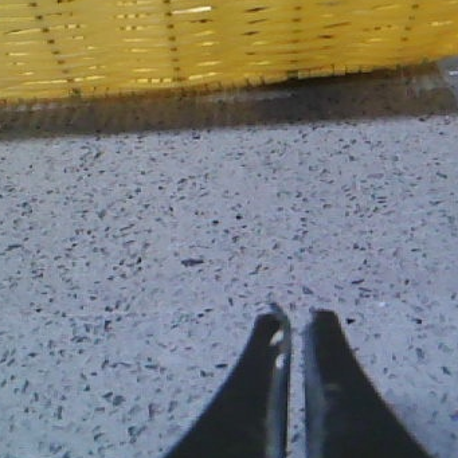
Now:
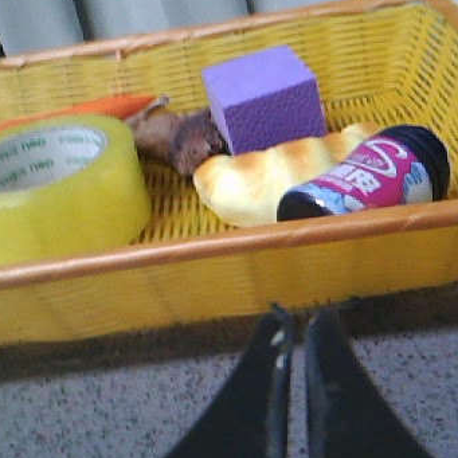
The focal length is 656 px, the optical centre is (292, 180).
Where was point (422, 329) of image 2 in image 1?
[369, 118]
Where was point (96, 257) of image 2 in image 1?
out of view
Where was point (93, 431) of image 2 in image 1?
out of view
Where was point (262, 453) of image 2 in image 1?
on the gripper
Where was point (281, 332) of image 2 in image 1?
on the gripper
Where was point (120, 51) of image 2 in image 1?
out of view
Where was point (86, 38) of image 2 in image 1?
out of view
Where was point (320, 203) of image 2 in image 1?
out of view
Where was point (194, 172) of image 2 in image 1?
out of view
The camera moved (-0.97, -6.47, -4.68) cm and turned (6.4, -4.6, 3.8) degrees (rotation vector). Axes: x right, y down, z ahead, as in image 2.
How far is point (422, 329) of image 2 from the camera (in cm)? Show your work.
Match in image 1: (369, 118)
Lens distortion: small
With the camera's turn undone = (369, 118) rotated by (-6.4, 4.6, -3.8) degrees = (421, 184)
Shift in y = 184 − 329 = -145 px
Pixels from centre = 184 − 180 = 4 px
Depth = (focal length × move down − pixels from centre × move ahead) ÷ shift = (656 × (-6.47) − 4 × (-4.68)) ÷ (-145) = (-4244.32 − (-18.72)) ÷ (-145) = -4225.6 ÷ (-145) = 29.1 cm
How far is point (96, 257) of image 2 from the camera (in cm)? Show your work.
Match in image 1: out of view, so can't triangulate
Depth by eye ≈ 24.2 cm
